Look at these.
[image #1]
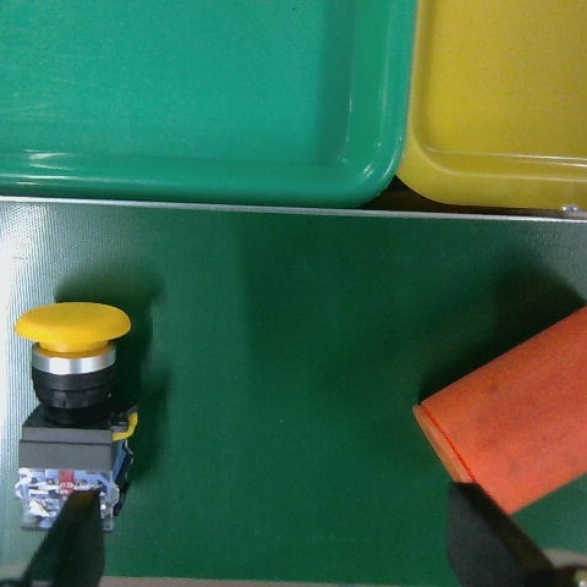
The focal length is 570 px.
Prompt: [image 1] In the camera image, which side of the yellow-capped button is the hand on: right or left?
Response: right

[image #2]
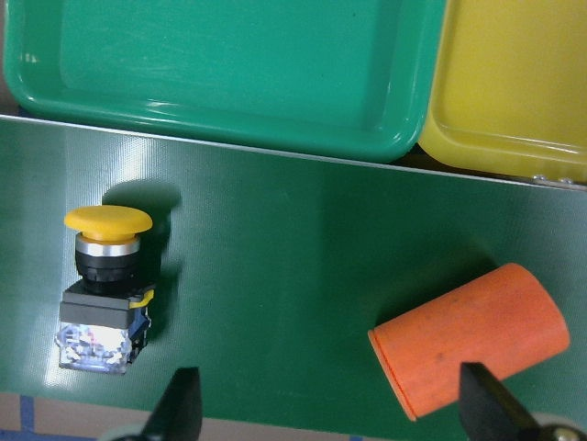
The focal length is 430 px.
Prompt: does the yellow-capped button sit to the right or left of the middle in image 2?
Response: left

